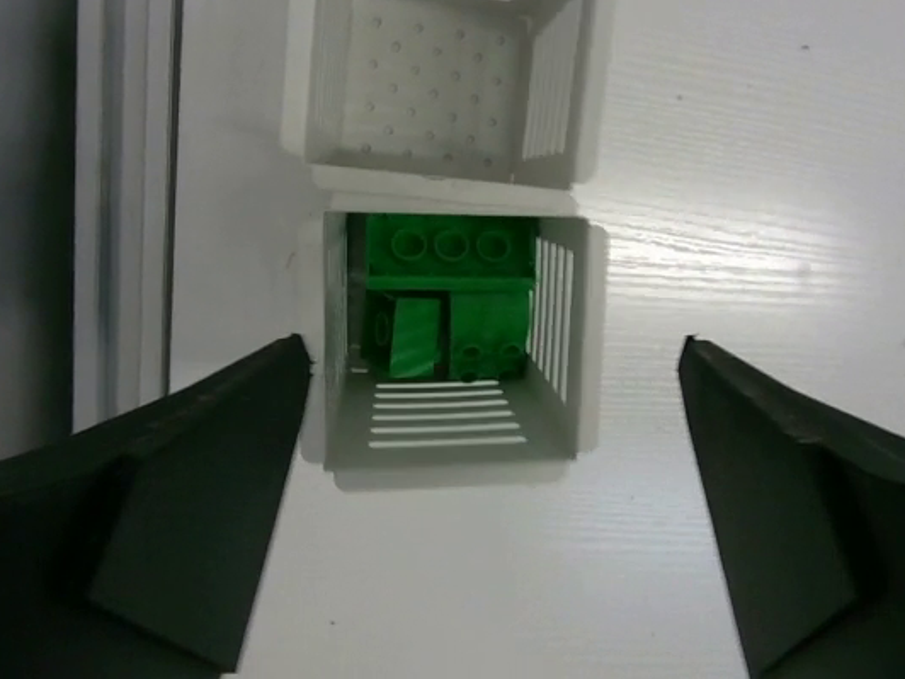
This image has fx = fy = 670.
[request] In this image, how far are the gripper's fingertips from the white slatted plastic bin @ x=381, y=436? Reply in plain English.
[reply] The separation between the fingertips and the white slatted plastic bin @ x=381, y=436 measures 8.1 centimeters.
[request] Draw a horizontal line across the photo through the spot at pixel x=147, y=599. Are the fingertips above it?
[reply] Yes.
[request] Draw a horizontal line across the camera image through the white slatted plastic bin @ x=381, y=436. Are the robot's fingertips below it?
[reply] No.
